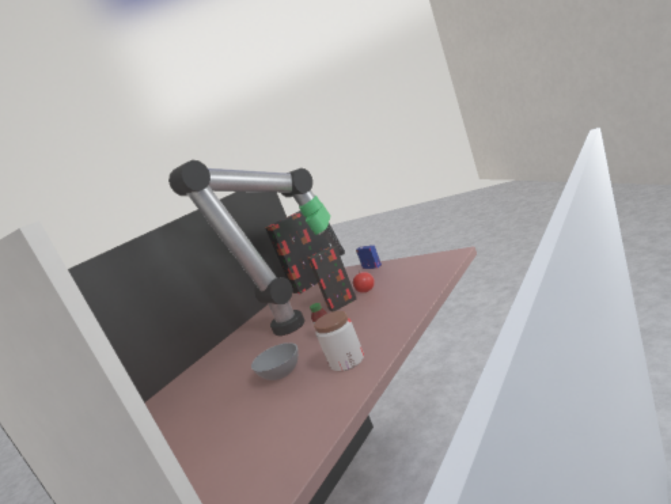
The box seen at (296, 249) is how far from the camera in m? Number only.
1.60

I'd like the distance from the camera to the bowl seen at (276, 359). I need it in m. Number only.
1.11

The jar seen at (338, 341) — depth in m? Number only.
0.95

